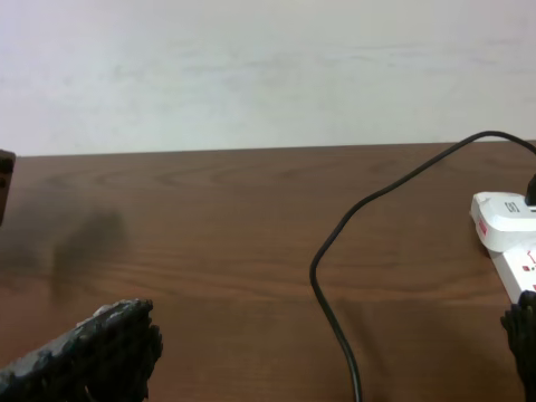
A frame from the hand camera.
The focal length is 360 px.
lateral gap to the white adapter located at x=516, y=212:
Right 16.8 centimetres.
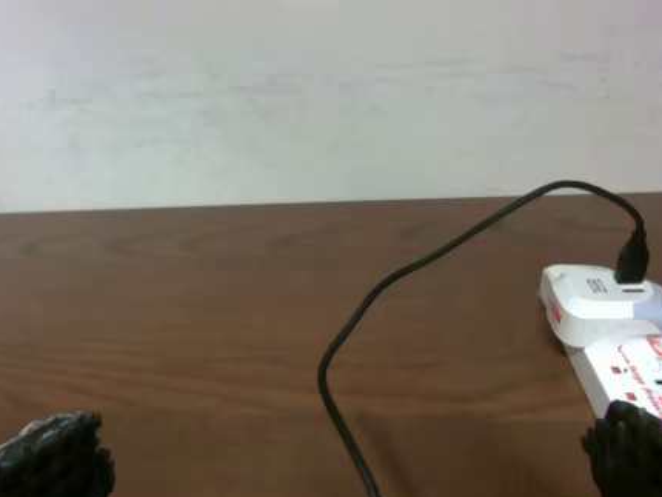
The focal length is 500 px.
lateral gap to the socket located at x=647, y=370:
Right 18.8 centimetres.
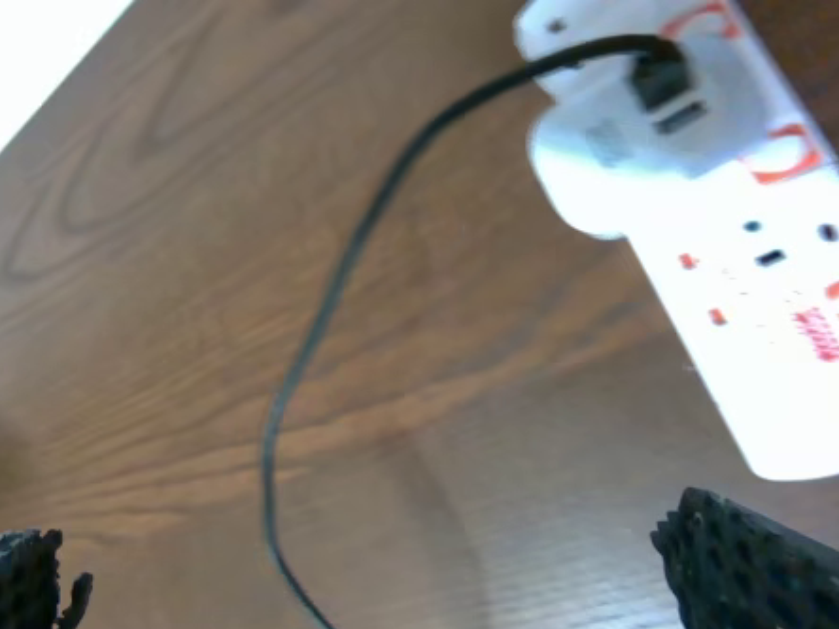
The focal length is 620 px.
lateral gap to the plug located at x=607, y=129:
Right 8.7 centimetres.
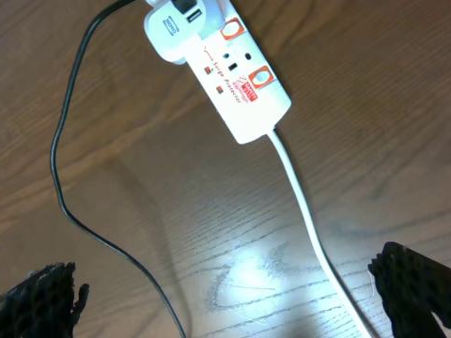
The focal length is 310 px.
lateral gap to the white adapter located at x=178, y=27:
Left 3.1 centimetres.
